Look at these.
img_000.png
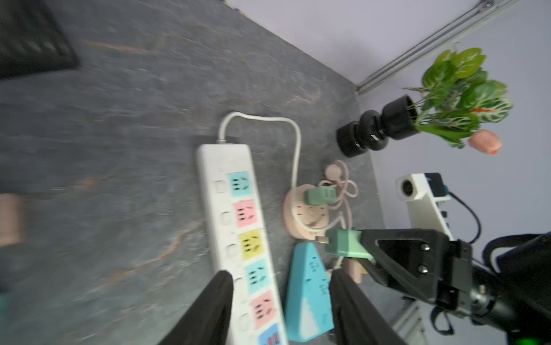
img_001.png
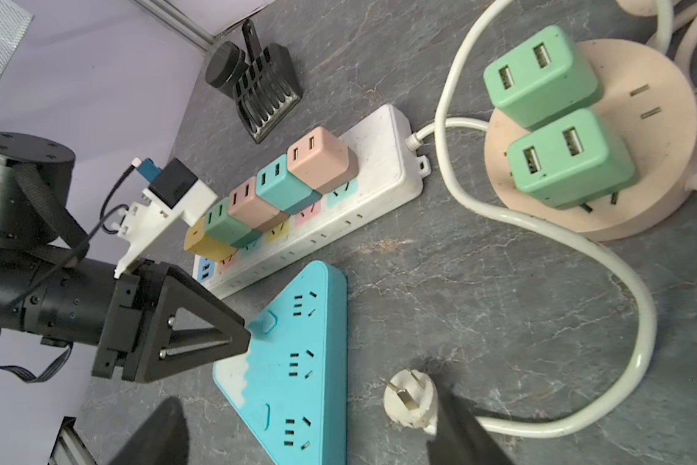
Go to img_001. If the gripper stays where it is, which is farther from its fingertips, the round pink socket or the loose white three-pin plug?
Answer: The round pink socket.
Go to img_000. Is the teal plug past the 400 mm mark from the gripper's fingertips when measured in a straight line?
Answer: No.
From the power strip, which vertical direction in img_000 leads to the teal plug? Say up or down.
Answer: Up.
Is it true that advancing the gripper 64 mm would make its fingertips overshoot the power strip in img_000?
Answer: No.
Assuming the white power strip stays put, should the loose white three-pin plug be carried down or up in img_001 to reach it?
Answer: Up.
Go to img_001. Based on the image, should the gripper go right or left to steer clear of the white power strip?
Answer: Left.
